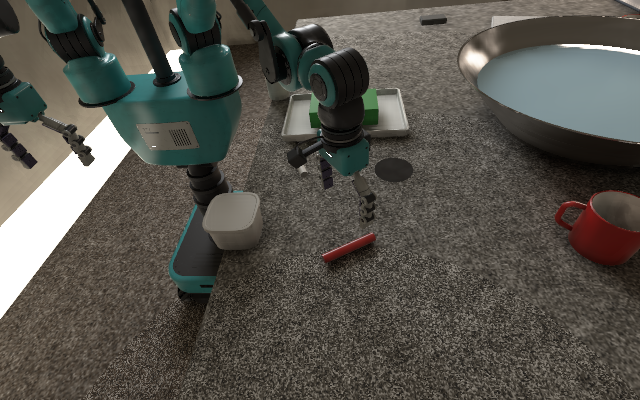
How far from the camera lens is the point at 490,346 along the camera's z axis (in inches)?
21.07

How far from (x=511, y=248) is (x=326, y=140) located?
450mm

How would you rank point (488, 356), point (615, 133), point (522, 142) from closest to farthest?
point (488, 356)
point (615, 133)
point (522, 142)

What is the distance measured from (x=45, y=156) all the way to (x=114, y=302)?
4.990 feet

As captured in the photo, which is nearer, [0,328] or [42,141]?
[0,328]

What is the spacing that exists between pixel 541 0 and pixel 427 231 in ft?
5.63

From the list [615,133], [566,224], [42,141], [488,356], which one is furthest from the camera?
[42,141]

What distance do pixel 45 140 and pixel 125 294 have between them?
158.5 cm

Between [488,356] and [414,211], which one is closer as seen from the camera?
[488,356]

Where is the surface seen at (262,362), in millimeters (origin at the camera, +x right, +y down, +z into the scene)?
(-97, 274, 552)

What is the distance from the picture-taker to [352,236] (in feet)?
2.37

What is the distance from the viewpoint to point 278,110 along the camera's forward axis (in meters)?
1.15

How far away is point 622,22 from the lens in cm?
102.3

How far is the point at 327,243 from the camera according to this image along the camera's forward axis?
0.71 meters

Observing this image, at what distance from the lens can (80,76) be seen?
93.0cm

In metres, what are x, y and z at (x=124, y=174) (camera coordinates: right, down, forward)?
(-1.403, -0.183, 2.353)

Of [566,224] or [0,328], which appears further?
[0,328]

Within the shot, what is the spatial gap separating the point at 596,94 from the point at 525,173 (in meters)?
0.30

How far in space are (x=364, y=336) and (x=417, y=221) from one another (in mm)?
289

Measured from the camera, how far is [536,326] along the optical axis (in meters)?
0.55

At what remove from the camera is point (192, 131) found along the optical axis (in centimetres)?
104.5

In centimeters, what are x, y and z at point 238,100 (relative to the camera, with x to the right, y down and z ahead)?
(-28.5, -34.8, 114.8)

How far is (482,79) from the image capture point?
96.7cm
